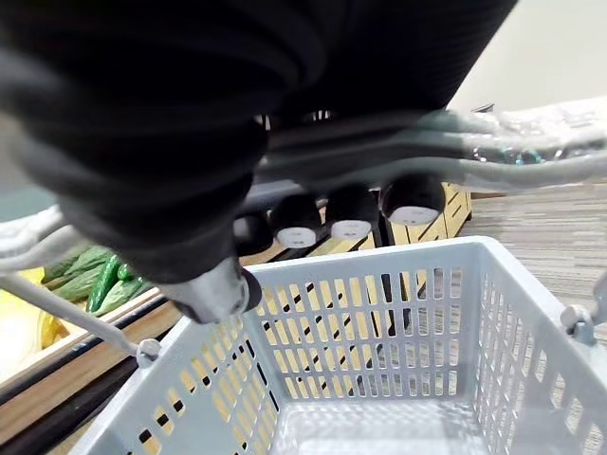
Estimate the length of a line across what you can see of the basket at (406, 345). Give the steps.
Physical span ≈ 25.5 cm
Edge pixels: (162, 345), (597, 345)
Apparent span = 597 - 162 = 435 px
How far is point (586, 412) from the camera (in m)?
0.123
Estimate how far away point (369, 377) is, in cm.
33.7
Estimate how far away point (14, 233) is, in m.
0.086
